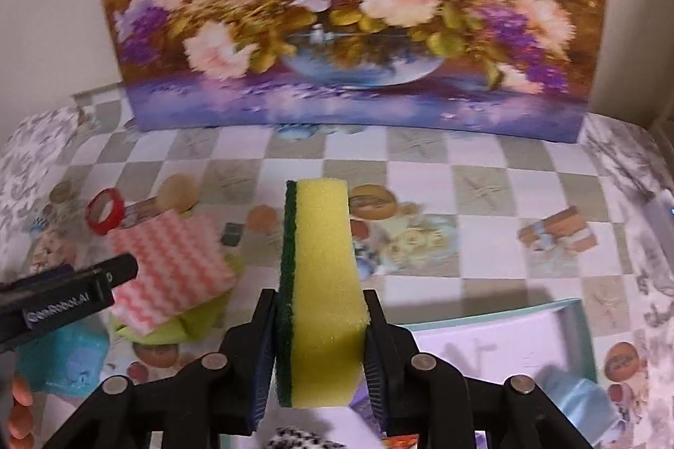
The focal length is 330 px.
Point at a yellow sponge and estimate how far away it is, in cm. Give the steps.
Position in the image: (322, 307)
Opposite edges: (278, 293), (361, 293)
Size in pixels = 361 - 278 = 83 px
Physical size ≈ 2.6 cm
Distance from the camera = focal length · physical size / size in pixels = 330 · 2.6 / 83 = 10.3 cm
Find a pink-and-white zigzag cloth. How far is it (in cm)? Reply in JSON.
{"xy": [177, 250], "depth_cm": 27.7}
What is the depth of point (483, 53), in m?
0.286
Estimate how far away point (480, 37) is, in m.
0.275
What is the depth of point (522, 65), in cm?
28.2
